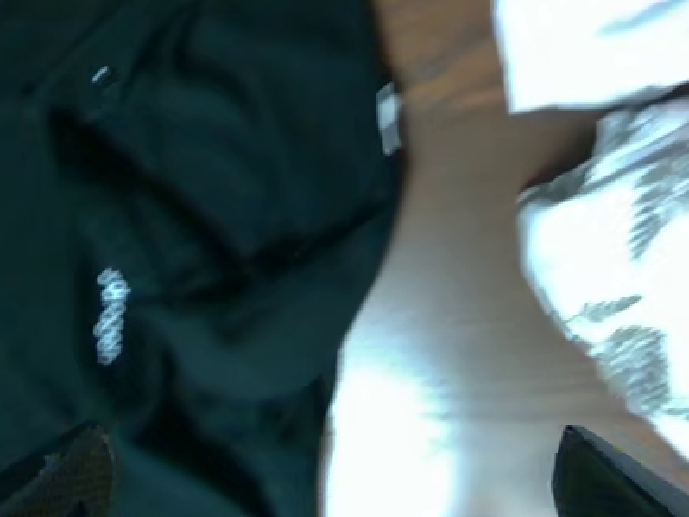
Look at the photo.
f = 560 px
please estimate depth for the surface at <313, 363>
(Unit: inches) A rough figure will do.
About 12 inches.
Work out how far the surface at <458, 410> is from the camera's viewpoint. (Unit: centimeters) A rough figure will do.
About 30 centimeters.
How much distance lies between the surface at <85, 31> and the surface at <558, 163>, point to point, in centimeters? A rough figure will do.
About 26 centimeters.
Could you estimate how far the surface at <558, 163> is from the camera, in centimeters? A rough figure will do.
About 27 centimeters.
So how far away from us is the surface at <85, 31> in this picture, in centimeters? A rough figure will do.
About 31 centimeters.
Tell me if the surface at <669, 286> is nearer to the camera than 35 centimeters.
Yes.
